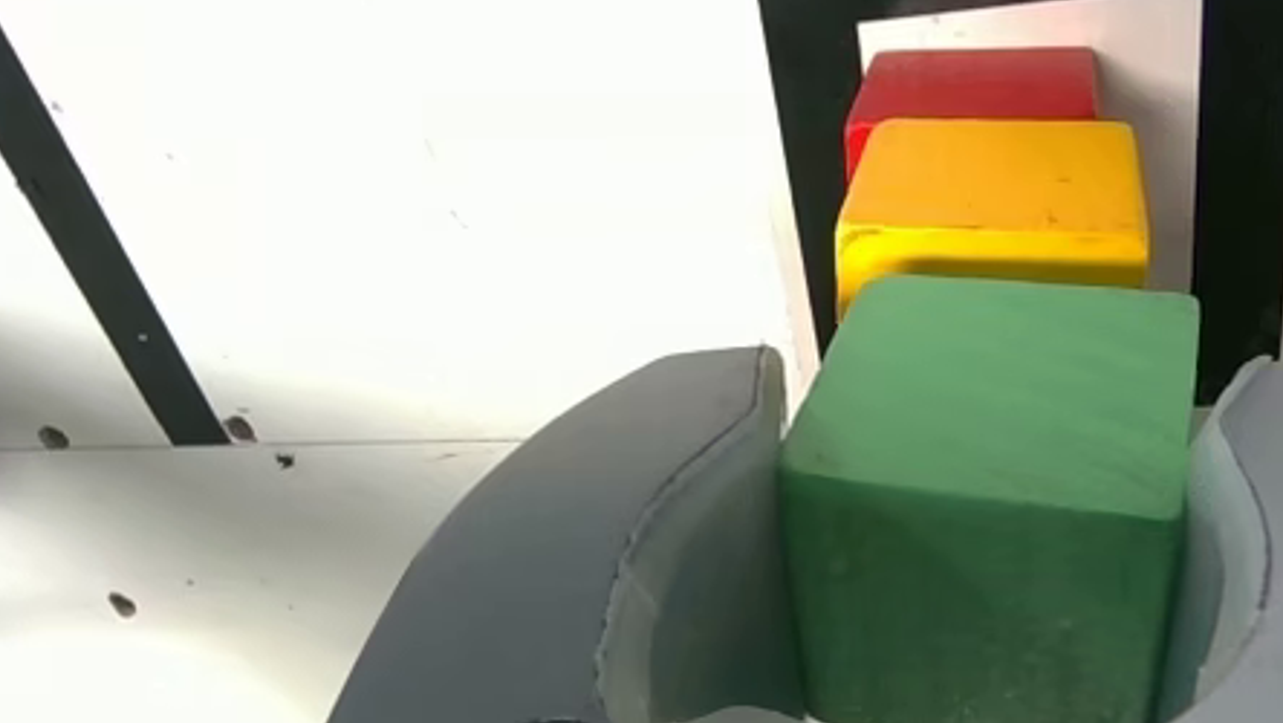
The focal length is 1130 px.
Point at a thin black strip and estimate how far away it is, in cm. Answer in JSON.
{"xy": [44, 174], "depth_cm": 26.8}
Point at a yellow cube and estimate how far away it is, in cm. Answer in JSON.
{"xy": [986, 200], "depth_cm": 15.3}
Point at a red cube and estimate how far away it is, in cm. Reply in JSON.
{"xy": [929, 85], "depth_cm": 19.3}
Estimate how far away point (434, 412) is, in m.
0.288
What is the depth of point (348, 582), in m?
0.334
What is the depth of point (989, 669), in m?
0.114
